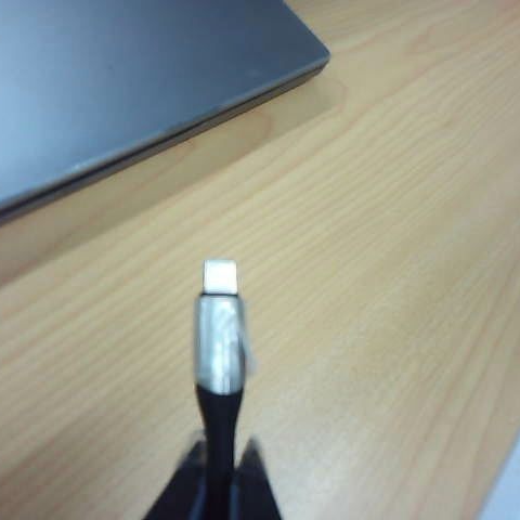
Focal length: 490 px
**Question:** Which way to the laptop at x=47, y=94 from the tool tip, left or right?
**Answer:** Left.

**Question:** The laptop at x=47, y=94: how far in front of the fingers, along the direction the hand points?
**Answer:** 4.8 inches.

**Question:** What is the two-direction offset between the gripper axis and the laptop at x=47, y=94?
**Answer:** Left: 2.9 inches and up: 1.8 inches.

